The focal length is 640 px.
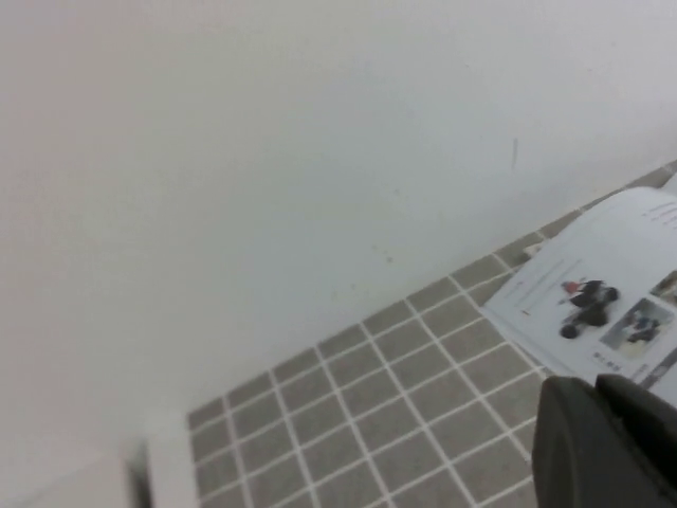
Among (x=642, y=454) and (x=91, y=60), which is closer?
(x=642, y=454)

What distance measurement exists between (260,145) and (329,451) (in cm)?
24.9

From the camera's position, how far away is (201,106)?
1.528ft

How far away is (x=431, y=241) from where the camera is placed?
60.6 cm

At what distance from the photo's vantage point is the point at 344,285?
1.959 ft

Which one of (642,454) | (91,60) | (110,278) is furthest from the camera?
(110,278)

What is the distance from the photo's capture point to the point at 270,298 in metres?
0.58

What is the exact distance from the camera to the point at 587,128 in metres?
0.60

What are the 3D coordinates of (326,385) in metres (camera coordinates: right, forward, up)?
(-0.008, 0.577, -0.112)

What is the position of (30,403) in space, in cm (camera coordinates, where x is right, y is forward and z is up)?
(-25.8, 54.5, -12.0)

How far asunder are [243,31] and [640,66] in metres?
0.37

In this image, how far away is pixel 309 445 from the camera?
52.6 cm

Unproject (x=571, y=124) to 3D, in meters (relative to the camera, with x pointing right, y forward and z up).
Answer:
(0.218, 0.594, 0.127)

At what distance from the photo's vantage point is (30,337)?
1.686 feet

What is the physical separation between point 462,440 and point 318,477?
0.11 meters

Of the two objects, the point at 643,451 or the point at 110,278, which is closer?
the point at 643,451

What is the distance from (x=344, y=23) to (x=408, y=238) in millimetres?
206

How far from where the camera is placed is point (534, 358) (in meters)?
0.51

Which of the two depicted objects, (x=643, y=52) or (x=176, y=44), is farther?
(x=643, y=52)

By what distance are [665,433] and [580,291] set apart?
46.1 centimetres

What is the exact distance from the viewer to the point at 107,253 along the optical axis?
1.637 ft

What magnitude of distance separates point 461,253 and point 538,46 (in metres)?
0.20

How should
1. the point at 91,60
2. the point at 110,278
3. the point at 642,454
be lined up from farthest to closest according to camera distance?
the point at 110,278 > the point at 91,60 > the point at 642,454
